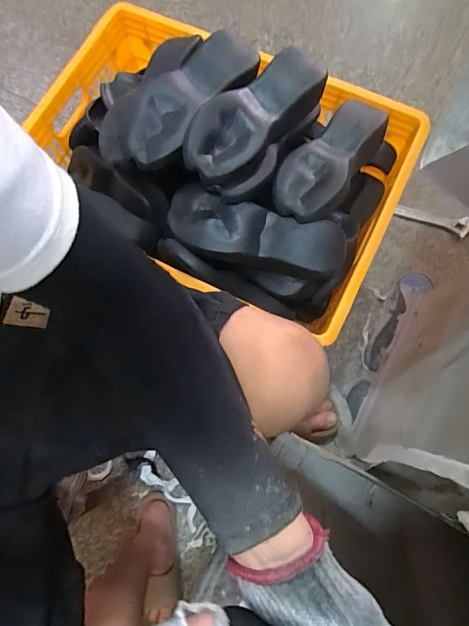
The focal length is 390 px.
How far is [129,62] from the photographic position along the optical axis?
887 mm

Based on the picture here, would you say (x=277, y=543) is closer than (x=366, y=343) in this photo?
Yes

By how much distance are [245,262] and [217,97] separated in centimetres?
25.2

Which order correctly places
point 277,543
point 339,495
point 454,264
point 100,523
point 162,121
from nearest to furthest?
1. point 277,543
2. point 339,495
3. point 162,121
4. point 100,523
5. point 454,264

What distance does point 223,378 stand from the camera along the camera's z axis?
0.27m

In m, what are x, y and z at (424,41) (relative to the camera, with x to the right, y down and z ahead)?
(0.608, -0.867, 1.233)

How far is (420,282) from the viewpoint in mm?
1011

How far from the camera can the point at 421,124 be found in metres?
0.69

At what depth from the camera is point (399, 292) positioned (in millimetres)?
1019

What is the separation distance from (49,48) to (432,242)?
4.379 ft

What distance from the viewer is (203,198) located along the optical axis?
1.977 feet

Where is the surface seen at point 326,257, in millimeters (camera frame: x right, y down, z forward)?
(138, -83, 580)

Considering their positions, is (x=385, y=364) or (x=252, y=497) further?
(x=385, y=364)

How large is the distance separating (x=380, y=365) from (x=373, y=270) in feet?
0.86

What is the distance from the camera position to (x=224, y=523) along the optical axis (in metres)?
0.26

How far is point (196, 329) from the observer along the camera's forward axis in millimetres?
270

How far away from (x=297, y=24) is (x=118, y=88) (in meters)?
0.87

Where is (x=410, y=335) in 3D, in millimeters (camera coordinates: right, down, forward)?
(418, 55, 917)

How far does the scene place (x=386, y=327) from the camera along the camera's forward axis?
1.00 metres

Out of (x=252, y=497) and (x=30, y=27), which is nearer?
(x=252, y=497)

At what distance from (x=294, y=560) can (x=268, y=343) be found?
0.476ft

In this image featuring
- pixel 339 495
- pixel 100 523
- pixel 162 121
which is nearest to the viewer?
pixel 339 495

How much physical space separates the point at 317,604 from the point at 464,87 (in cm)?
87.0
